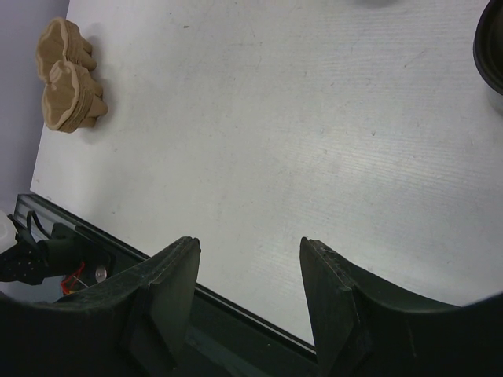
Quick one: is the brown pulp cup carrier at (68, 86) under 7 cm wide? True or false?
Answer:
False
